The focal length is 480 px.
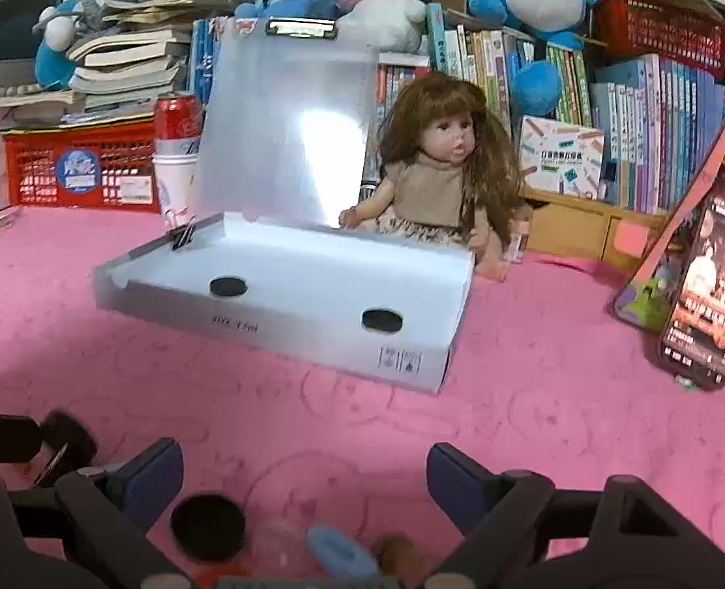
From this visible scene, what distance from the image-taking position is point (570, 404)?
1.056 ft

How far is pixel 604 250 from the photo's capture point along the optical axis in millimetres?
612

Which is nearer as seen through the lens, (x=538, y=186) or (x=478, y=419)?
(x=478, y=419)

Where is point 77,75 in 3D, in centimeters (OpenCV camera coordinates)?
(-43.8, -36.1, 62.0)

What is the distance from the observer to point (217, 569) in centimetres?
17.5

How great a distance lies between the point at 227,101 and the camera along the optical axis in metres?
0.62

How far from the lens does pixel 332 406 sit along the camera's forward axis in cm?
29.4

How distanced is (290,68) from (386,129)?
174 millimetres

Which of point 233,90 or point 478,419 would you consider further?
point 233,90

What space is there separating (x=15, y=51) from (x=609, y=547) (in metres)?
1.07

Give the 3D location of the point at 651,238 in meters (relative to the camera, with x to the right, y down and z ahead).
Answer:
(0.320, -0.066, 0.467)

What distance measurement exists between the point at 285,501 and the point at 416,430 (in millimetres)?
96

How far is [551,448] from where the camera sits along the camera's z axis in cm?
27.5

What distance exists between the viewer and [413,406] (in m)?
0.30

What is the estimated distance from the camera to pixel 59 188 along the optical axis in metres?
0.71

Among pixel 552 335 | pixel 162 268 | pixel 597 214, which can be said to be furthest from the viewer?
pixel 597 214

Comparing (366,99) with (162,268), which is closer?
(162,268)

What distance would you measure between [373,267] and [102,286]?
0.896 ft

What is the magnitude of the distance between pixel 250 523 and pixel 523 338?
11.40 inches

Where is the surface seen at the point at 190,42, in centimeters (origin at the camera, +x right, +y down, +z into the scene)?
(-24.2, -37.8, 61.9)

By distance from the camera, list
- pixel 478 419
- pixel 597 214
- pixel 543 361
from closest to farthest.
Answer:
1. pixel 478 419
2. pixel 543 361
3. pixel 597 214

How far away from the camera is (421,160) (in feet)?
1.85

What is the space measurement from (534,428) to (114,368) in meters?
0.29
